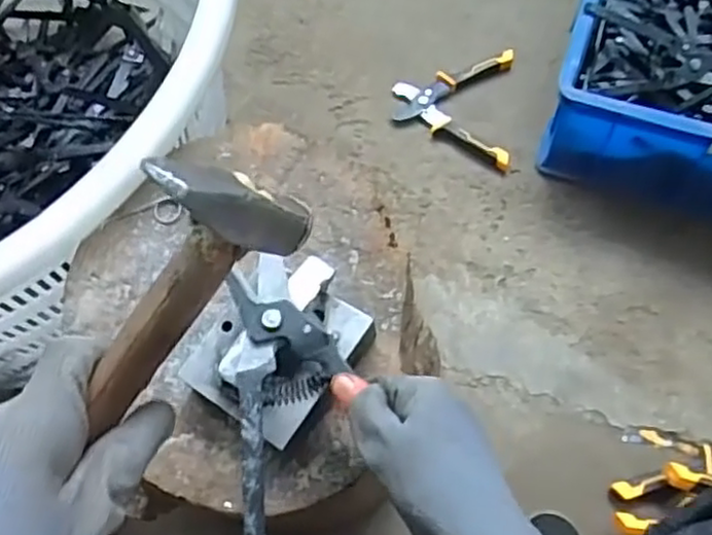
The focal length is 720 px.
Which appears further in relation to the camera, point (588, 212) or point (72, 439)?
point (588, 212)

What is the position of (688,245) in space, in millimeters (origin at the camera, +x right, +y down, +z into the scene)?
(376, -25, 816)

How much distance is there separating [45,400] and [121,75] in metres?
0.649

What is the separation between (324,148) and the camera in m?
0.525

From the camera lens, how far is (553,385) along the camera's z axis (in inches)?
29.19

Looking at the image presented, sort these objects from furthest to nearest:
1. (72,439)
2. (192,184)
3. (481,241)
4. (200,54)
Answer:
(481,241) > (200,54) > (72,439) > (192,184)

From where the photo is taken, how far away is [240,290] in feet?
1.362

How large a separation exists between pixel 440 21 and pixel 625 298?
1.463ft

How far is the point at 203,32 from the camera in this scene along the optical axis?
1.772 ft

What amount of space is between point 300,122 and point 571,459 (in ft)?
1.654

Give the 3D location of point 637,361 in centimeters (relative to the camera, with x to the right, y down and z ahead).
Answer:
(29.4, 9.8, 75.4)

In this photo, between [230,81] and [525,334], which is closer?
[525,334]

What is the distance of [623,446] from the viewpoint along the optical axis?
0.720m

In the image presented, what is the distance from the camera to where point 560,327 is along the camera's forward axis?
77.5 centimetres

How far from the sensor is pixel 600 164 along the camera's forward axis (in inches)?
31.95

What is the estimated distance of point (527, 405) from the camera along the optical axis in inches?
28.83

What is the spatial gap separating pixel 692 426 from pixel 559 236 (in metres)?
0.242

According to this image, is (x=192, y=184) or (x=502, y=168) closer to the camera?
(x=192, y=184)

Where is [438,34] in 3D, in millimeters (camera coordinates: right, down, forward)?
(110, -310, 960)

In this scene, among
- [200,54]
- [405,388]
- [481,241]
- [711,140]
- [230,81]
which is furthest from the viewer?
[230,81]

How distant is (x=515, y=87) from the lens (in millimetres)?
913

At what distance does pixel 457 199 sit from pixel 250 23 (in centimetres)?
38.4

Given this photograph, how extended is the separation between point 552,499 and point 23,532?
0.557 m
